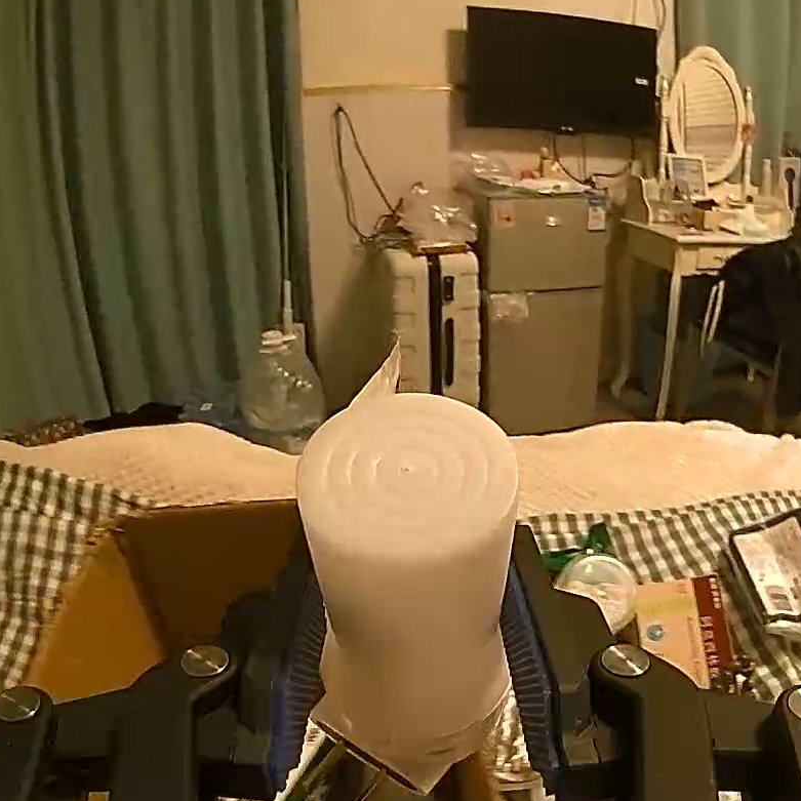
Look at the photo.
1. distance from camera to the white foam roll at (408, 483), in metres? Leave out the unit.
0.09
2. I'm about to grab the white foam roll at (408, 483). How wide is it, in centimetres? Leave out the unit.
3
